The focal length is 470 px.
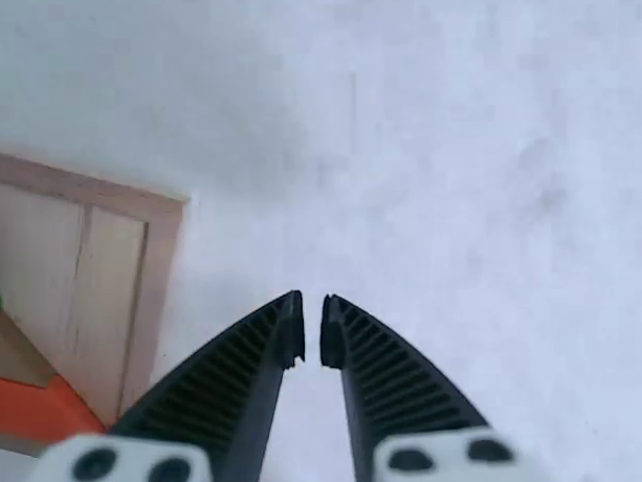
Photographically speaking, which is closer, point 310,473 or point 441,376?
point 441,376

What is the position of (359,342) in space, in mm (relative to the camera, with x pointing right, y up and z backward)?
(9, -23, -109)

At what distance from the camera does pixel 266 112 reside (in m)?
0.150

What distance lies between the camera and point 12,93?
150 mm

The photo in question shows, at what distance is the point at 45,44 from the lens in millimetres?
145

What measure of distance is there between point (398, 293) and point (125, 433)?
4.22 inches

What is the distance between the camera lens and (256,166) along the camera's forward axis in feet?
0.509

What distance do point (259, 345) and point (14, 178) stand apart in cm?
10.9

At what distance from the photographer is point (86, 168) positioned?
0.156m

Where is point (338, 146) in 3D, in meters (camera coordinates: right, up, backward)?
(0.006, 0.031, -0.152)

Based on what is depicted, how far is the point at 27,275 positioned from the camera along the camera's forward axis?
169 mm

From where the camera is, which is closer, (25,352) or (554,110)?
(554,110)

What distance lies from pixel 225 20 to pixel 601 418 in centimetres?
19.6

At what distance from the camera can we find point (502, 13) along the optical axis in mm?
139

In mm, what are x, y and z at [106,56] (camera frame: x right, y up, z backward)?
(-66, 57, -146)

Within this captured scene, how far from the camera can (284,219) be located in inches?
6.32

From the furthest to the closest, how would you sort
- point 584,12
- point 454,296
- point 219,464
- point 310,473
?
1. point 310,473
2. point 454,296
3. point 584,12
4. point 219,464

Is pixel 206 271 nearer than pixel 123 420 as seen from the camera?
No

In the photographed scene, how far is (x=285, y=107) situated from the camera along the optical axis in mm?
149

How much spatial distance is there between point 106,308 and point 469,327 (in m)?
0.131

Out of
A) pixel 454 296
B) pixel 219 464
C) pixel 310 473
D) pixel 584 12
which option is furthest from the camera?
pixel 310 473

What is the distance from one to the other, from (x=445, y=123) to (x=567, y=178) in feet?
0.145

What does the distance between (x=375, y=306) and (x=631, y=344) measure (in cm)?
9.4
